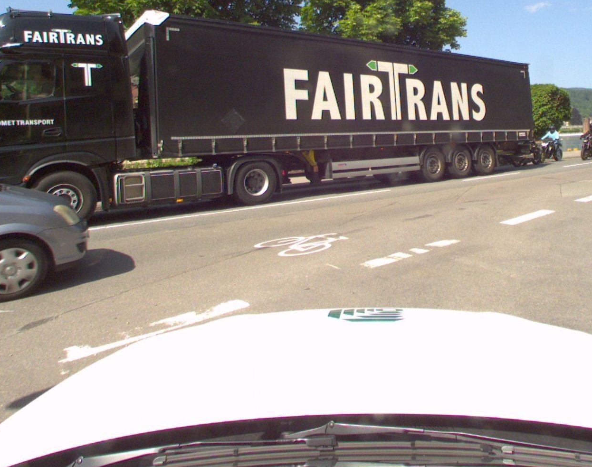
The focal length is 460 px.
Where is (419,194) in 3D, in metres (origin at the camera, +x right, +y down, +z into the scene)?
(2.93, -0.87, 10.62)

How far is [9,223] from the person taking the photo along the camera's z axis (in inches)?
203

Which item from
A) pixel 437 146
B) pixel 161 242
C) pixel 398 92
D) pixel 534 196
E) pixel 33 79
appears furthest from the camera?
pixel 437 146

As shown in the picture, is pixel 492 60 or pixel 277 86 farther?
pixel 492 60

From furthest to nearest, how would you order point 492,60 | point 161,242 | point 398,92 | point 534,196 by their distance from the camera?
point 492,60 > point 398,92 > point 534,196 > point 161,242

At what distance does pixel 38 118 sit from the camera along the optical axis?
324 inches

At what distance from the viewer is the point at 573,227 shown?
6.61 metres

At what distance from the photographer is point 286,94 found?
10709 mm

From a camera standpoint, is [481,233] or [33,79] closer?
[481,233]

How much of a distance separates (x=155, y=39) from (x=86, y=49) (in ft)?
4.15

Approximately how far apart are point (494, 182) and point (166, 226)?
860 centimetres

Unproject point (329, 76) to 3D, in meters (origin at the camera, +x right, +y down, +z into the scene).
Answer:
(0.85, -3.91, 11.24)

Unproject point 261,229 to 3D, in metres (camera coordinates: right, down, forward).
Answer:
(-0.52, -0.09, 7.73)

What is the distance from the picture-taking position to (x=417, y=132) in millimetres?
12980

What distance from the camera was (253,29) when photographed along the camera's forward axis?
396 inches

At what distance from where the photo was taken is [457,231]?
6.73m

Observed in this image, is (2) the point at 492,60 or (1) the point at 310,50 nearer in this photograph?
(1) the point at 310,50

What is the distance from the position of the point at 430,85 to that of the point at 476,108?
92.5 inches

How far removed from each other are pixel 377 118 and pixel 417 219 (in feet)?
17.3

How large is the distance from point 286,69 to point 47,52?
4.74m

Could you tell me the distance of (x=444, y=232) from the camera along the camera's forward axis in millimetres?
6798

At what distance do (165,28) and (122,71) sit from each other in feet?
3.80

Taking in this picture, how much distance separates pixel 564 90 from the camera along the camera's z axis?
25.6 m
